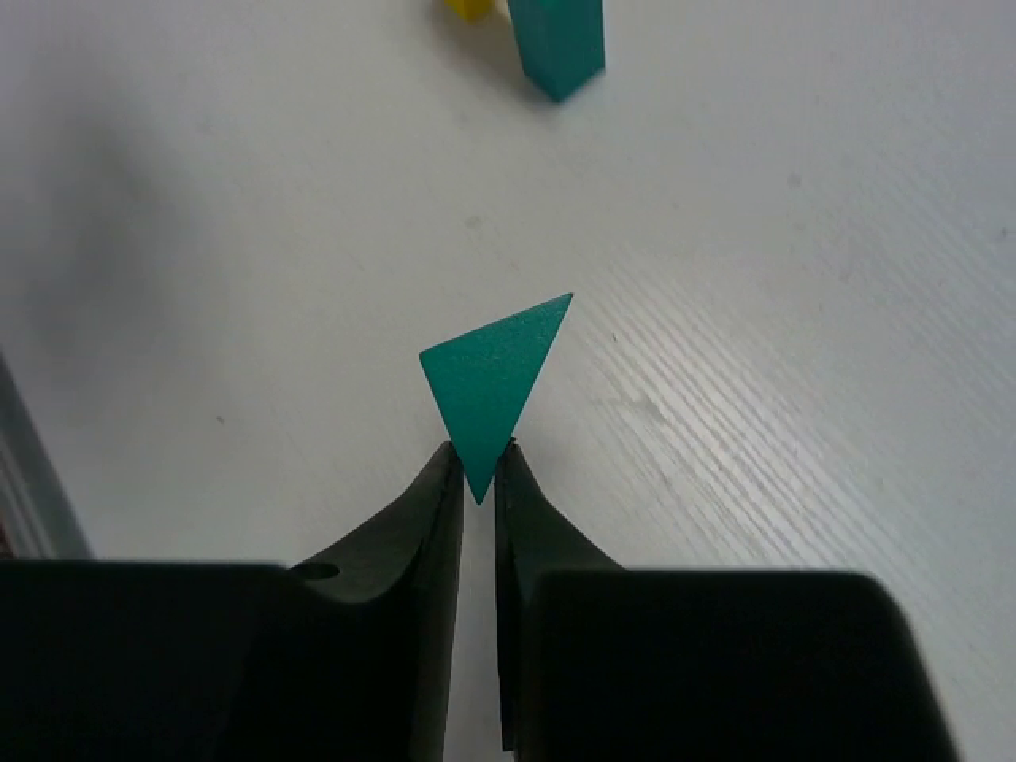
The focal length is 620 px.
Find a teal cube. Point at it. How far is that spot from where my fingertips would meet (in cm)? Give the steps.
Where the fingertips would meet: at (482, 459), depth ≈ 14.9 cm
Teal cube: at (559, 32), depth ≈ 22.2 cm
Ahead = object depth − fingertip depth = 22.2 − 14.9 = 7.3 cm
Right of the fingertips ≈ 2.5 cm
Down from the fingertips ≈ -14.6 cm
Total distance = √(ahead² + right² + down²) = √(7.3² + 2.5² + (-14.6)²) = 16.5 cm
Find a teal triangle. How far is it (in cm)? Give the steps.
Position in the image: (481, 373)
Edges: (421, 353), (526, 399)
Size in pixels = √((526 − 421)² + (399 − 353)²) = 115 px
True size ≈ 2.5 cm
Distance = focal length × true size / size in pixels = 620 × 2.5 / 115 = 13.5 cm
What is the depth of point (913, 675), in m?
0.031
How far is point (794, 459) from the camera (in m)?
0.207
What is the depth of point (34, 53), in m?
0.318
